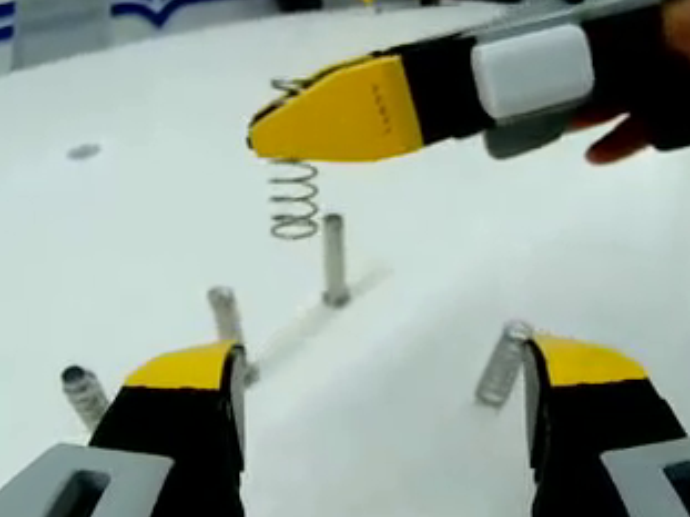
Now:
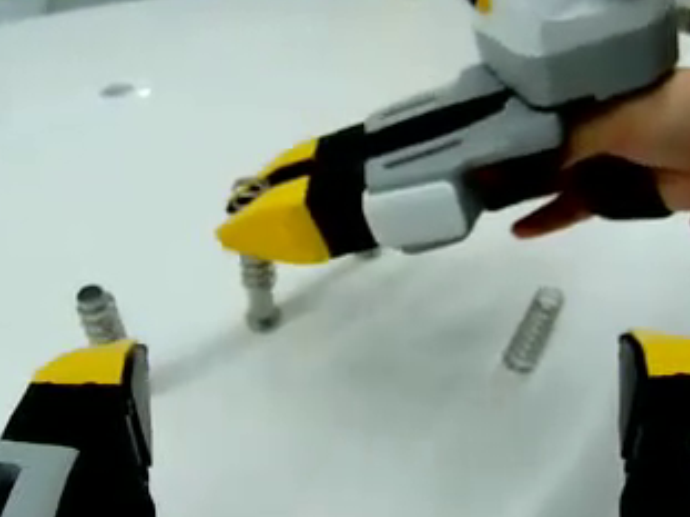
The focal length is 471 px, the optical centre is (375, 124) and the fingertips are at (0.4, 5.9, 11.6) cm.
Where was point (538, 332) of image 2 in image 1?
[508, 365]
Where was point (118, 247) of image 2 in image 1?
[100, 317]
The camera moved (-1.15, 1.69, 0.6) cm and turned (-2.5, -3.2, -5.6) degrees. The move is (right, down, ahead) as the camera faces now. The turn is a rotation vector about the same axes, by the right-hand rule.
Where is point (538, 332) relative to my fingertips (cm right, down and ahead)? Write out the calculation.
In image 1: (508, 365)
Lens distortion: too large to triangulate
Estimated depth ~ 20.2 cm
Right of the camera ~ 7.9 cm
Down from the camera ~ 10.1 cm
From the fingertips = (right, down, depth) - fingertips = (7.9, 10.1, 20.2) - (0.4, 5.9, 11.6) = (7.5, 4.2, 8.6) cm
If I closed now, would that point be between the fingertips? no
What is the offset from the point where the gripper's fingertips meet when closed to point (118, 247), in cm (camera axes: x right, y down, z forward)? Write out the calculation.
In image 1: (100, 317)
Lens distortion: too large to triangulate
Estimated depth ~ 24.2 cm
Right of the camera ~ -15.2 cm
Down from the camera ~ 7.3 cm
From the fingertips = (right, down, depth) - fingertips = (-15.2, 7.3, 24.2) - (0.4, 5.9, 11.6) = (-15.6, 1.4, 12.6) cm
If I closed now, would that point be between the fingertips? no
